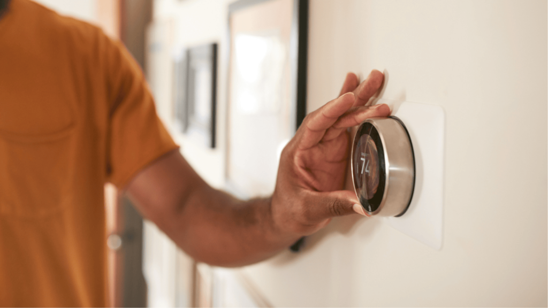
In the real scene, the circular thermostat near column 383, row 167 and the wall mounting plate near column 426, row 171 are separated by 3.8 cm, point to point.
Judging from the image, the circular thermostat near column 383, row 167 is about 8.6 cm long.
The wall mounting plate near column 426, row 171 has a depth from the camera of 34.6 cm.
